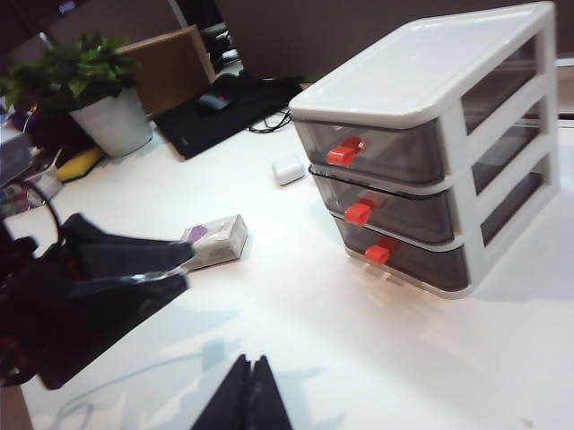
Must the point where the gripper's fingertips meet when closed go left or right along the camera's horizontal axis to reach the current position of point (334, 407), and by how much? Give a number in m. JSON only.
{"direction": "right", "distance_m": 0.038}

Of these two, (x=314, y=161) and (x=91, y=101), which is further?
(x=91, y=101)

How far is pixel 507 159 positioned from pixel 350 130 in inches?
5.15

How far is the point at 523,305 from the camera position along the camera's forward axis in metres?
0.290

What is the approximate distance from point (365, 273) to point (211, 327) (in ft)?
0.505

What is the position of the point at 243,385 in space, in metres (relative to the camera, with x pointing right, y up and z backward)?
(-0.011, -0.037, -0.089)

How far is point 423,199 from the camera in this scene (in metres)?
0.273

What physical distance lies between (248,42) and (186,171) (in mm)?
380

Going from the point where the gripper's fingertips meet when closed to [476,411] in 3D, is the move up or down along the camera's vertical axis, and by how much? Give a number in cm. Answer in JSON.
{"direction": "down", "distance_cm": 8.2}

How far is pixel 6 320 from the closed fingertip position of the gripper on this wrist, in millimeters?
168

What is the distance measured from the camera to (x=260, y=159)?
0.659 m

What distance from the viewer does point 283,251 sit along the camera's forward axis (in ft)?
1.449

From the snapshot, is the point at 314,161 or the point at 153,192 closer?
the point at 314,161

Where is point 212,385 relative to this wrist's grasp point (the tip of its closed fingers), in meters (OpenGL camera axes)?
(-0.056, -0.103, -0.237)

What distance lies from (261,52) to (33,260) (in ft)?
2.578

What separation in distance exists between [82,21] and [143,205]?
42.36 inches

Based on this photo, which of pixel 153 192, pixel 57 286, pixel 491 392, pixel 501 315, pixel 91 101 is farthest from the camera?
pixel 91 101

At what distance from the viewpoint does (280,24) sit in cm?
82.1

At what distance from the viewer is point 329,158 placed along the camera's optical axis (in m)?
0.302

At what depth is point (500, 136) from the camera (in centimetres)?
28.6

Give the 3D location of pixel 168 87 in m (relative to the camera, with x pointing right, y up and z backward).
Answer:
(-0.332, 0.339, -1.096)

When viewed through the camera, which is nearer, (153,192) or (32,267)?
(32,267)

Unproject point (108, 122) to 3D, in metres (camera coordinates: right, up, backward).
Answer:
(-0.407, 0.203, -0.907)

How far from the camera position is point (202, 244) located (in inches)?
17.82

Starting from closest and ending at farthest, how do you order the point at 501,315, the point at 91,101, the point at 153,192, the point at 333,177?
the point at 501,315
the point at 333,177
the point at 153,192
the point at 91,101

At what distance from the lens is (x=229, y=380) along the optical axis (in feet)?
0.288

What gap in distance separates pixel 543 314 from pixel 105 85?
0.870 metres
